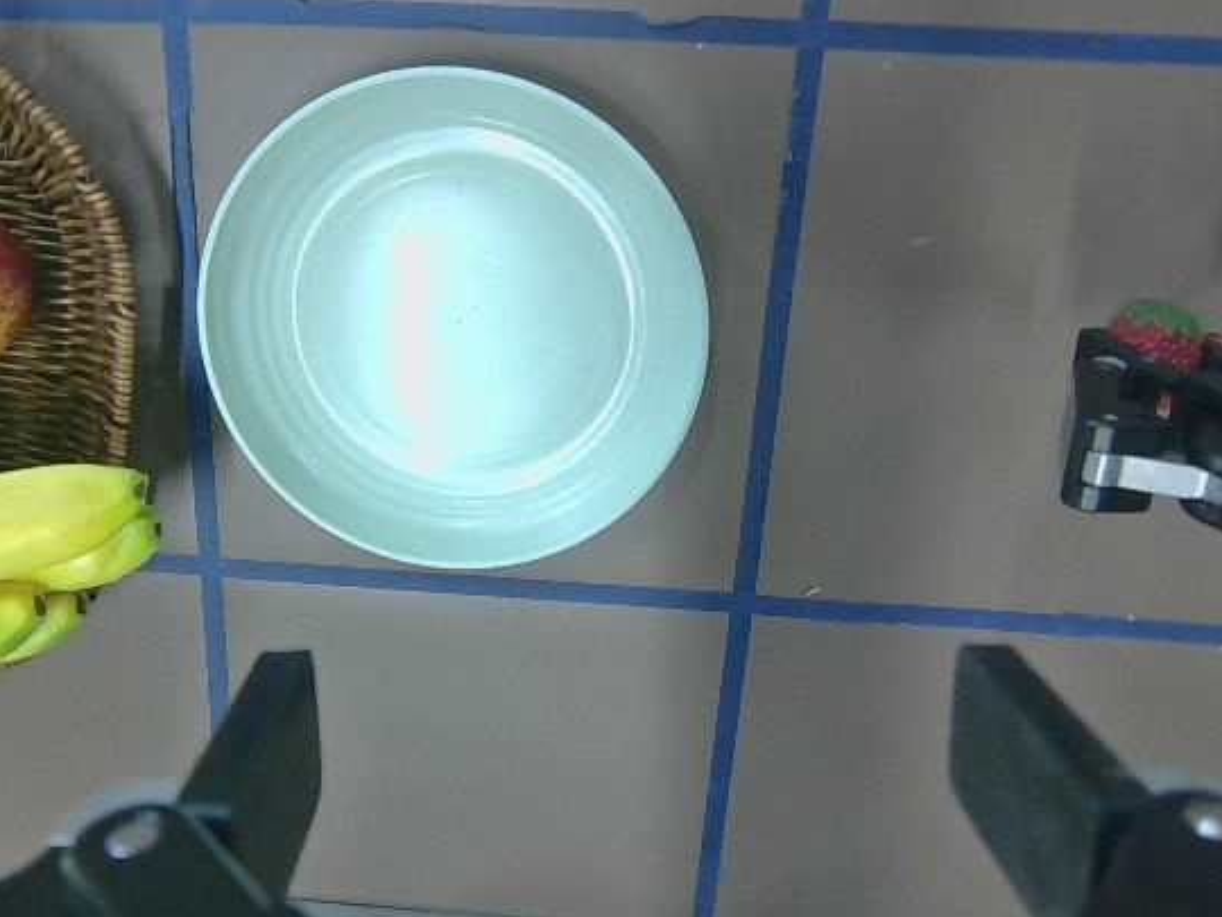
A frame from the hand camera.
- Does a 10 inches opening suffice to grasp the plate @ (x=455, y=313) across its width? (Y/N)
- Y.
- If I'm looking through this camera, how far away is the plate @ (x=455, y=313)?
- 424 millimeters.
